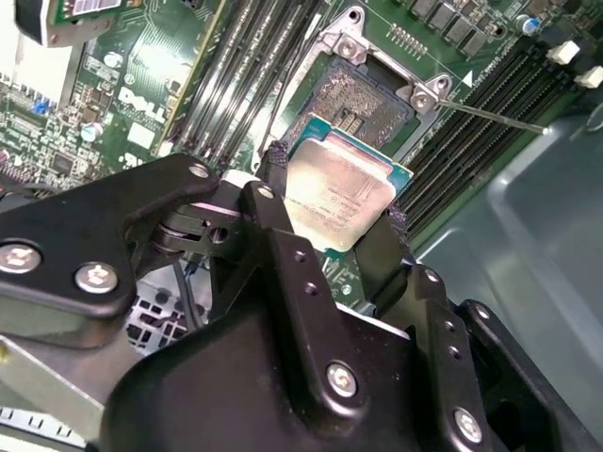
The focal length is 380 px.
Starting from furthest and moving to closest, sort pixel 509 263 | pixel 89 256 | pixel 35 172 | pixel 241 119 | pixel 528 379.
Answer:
pixel 35 172, pixel 241 119, pixel 509 263, pixel 528 379, pixel 89 256

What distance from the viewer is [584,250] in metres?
0.15

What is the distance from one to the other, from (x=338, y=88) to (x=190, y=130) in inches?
3.28

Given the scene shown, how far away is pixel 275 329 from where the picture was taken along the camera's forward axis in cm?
7.3

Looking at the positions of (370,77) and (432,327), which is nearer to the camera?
(432,327)

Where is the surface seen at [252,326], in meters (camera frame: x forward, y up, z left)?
(0.071, -0.020, 0.009)

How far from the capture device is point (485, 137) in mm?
199

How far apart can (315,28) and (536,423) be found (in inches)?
6.83

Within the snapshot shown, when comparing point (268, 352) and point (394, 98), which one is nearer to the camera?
point (268, 352)

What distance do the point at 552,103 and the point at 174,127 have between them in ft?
0.64

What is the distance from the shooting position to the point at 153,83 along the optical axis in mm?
198

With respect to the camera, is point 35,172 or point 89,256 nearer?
point 89,256

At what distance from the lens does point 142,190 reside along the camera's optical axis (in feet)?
0.28

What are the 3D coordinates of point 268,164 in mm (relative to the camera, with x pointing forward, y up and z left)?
(131, 21, 11)

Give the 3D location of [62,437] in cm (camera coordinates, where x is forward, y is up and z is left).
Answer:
(25.8, -14.9, 16.6)

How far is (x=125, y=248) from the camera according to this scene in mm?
70

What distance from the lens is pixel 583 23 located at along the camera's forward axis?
171 millimetres

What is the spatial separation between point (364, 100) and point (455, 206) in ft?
0.30

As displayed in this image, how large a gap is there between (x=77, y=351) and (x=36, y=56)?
0.616 feet

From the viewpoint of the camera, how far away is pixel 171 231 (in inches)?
3.88

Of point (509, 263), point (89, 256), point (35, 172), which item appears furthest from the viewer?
point (35, 172)

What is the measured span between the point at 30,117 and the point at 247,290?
202mm

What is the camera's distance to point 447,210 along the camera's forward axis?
0.23 meters
